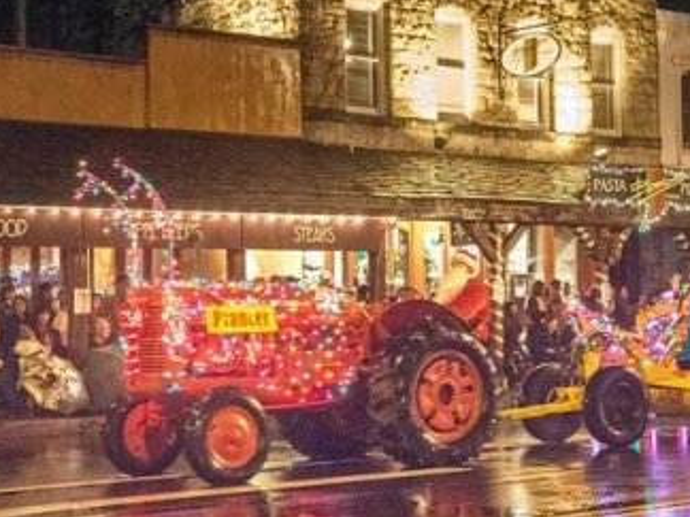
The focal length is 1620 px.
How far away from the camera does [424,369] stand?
48.6 ft

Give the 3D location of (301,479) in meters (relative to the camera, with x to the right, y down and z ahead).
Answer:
(-0.38, 1.91, 14.05)

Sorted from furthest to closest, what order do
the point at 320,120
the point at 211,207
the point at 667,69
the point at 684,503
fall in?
the point at 667,69 → the point at 320,120 → the point at 211,207 → the point at 684,503

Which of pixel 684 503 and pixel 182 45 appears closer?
pixel 684 503

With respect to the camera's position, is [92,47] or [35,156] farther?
[92,47]

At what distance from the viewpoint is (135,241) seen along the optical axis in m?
21.2

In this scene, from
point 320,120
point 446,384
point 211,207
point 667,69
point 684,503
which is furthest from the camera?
point 667,69

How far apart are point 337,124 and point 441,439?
497 inches

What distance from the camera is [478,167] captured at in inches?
1097

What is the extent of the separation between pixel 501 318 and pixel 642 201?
3.37 metres

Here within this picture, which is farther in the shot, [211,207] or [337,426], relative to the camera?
[211,207]

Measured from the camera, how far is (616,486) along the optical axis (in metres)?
13.3

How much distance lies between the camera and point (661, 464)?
15.0m

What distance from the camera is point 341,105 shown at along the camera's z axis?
26894 millimetres

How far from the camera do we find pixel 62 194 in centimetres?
2132

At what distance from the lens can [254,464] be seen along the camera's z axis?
13694 mm

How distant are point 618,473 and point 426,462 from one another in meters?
1.72

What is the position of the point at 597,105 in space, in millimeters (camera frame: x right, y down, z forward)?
(4774, -2900, 30435)

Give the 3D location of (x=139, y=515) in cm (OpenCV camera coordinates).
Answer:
(-149, 187, 1185)

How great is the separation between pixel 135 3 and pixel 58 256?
6.97 metres

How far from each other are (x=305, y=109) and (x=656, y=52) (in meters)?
8.25

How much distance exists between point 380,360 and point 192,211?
316 inches

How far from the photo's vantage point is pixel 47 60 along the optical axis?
23819mm
